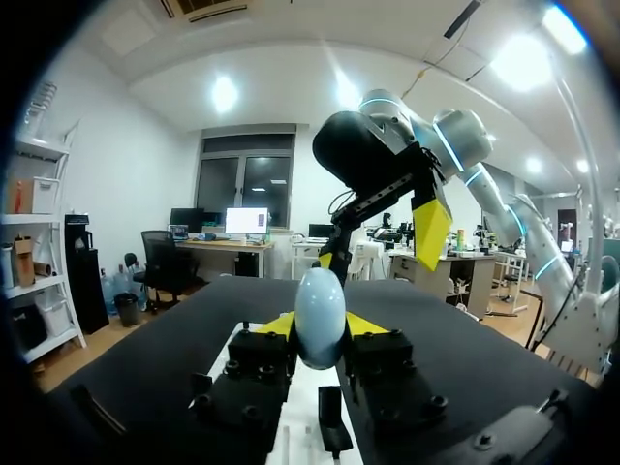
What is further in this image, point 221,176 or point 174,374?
point 221,176

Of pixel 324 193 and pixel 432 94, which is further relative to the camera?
pixel 324 193

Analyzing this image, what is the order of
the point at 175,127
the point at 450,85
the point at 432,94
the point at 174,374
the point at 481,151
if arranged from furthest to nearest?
the point at 175,127 > the point at 432,94 > the point at 450,85 > the point at 481,151 > the point at 174,374

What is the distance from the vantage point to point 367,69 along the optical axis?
1.533m

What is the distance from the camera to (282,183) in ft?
9.296

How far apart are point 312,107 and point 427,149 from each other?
2.699m

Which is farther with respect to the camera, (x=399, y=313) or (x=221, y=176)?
(x=221, y=176)

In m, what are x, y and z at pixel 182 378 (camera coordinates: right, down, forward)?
(-0.163, 0.168, 0.157)

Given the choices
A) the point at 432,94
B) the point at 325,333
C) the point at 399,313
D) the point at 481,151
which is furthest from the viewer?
the point at 432,94

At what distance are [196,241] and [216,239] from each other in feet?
1.039

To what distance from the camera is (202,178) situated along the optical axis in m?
2.811

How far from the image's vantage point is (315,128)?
2.754 meters

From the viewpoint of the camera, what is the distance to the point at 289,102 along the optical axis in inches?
86.03

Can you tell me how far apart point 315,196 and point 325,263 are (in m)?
2.629

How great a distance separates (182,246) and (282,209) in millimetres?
1449

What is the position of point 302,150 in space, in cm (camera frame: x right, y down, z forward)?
(-23.8, -124.3, 275.2)

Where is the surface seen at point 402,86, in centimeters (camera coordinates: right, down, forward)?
(94.6, -170.8, 170.8)

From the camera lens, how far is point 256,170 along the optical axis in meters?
2.832

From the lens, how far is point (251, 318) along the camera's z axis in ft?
1.205

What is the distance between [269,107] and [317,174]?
117.8 centimetres

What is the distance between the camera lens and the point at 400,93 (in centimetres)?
183.2

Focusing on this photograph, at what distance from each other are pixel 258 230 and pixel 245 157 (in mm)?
1292

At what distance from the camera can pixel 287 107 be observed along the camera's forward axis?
90.08 inches
